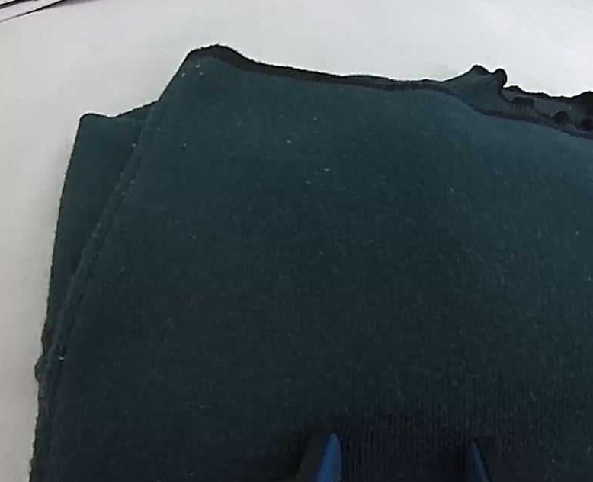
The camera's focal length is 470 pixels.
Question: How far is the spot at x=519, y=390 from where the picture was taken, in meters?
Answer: 0.109 m

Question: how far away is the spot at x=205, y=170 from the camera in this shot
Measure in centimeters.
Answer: 16.9 cm

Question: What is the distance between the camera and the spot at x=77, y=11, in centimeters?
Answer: 44.0 cm

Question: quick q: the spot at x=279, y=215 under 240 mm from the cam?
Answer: yep

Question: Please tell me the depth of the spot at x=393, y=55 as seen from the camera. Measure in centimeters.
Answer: 33.1 cm

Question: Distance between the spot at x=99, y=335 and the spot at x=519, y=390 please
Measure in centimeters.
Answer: 11.3 cm

